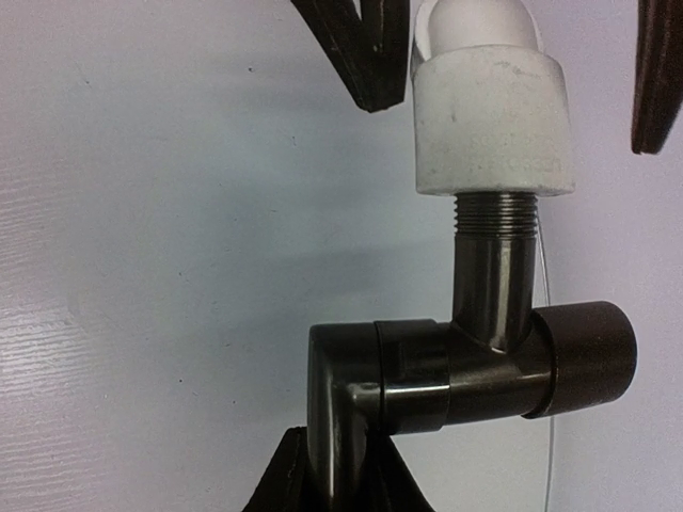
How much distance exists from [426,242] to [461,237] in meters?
0.247

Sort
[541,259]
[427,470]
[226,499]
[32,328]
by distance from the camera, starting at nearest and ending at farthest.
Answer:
[32,328]
[226,499]
[427,470]
[541,259]

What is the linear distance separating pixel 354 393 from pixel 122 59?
0.251 metres

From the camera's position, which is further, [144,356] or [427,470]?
[427,470]

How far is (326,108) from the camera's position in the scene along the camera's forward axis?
27.8 centimetres

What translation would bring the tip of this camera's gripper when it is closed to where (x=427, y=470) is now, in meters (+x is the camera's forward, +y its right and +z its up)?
(0.207, 0.086, -0.152)

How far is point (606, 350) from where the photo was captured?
0.072 meters

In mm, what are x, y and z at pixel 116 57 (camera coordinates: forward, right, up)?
(193, -146, 134)

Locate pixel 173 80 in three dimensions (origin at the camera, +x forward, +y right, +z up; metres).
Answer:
(0.214, -0.109, 0.120)

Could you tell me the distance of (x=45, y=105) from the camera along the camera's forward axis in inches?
6.57

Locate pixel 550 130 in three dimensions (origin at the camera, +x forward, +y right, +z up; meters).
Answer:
(0.066, 0.046, 0.027)

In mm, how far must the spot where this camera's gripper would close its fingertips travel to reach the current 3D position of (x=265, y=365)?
147

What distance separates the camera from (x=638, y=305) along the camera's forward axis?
1.204 ft

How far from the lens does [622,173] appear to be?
366mm

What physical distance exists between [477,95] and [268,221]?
19.1 centimetres

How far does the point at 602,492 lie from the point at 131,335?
2.224 ft

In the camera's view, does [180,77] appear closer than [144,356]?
No

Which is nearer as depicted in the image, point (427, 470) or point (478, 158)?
point (478, 158)

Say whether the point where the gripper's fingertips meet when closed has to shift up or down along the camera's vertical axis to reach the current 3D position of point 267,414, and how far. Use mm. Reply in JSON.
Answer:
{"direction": "down", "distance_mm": 54}

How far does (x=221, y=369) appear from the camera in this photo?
21.6cm

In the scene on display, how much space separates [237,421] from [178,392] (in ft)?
0.143

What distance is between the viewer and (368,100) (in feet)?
0.262

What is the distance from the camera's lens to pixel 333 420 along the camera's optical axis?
0.069m

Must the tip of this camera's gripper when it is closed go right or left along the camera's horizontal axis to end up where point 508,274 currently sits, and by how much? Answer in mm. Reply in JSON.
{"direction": "right", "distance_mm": 35}

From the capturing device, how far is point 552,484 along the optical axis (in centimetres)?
48.1

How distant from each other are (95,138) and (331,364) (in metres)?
0.207

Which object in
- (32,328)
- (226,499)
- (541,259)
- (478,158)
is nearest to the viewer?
(478,158)
